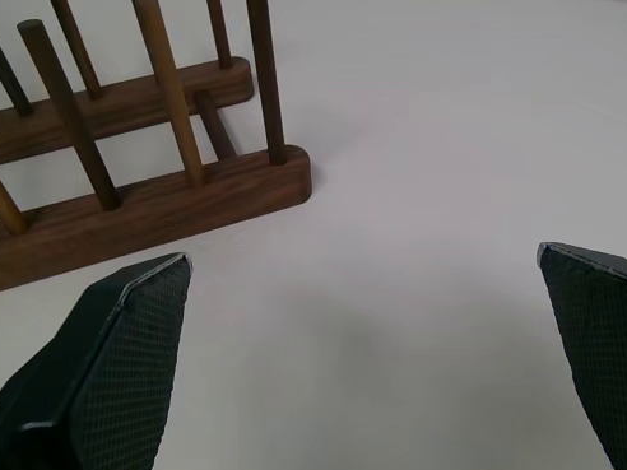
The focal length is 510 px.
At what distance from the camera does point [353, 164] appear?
Roughly 9.9 in.
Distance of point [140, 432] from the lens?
Depth: 3.0 in.
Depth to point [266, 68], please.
Roughly 7.9 in from the viewpoint.
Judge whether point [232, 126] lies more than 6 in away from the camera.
Yes.
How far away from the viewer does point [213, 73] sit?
Maybe 12.0 in.
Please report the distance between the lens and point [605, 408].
Roughly 3.1 in from the viewpoint.
